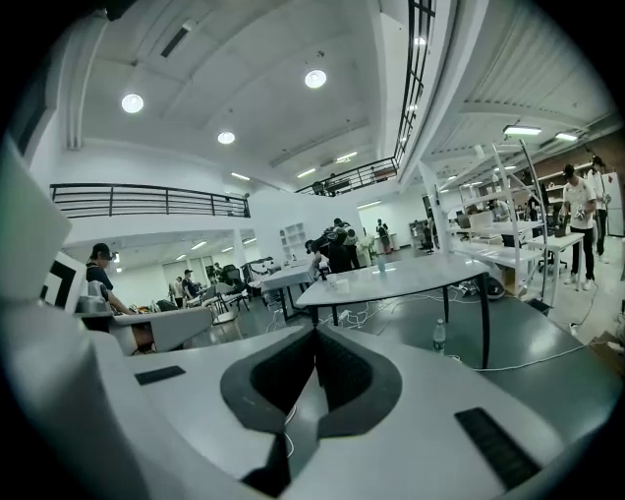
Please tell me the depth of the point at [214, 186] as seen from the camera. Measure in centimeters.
I'd say 444.7 centimeters.
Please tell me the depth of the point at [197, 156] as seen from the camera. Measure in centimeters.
Somewhere near 373.4 centimeters.
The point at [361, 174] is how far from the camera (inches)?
I'd say 217.9 inches.
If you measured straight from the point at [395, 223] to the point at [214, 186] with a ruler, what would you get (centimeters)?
It comes to 684.0 centimeters.
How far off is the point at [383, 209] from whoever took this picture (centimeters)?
The point at [383, 209] sits about 548.1 centimeters away.
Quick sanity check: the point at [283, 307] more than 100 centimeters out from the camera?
yes
